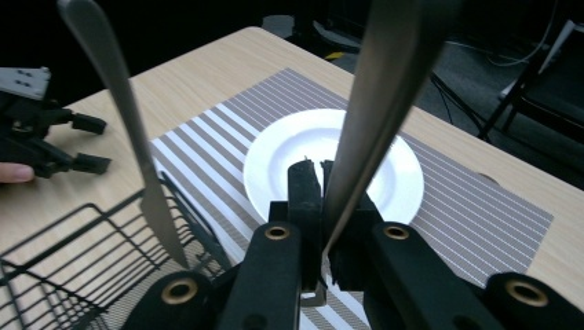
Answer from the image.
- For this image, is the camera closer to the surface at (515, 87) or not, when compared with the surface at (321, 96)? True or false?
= false
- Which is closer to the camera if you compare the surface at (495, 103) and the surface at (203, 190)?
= surface at (203, 190)
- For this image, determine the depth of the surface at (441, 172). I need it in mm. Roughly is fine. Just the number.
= 396
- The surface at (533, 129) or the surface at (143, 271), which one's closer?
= surface at (143, 271)
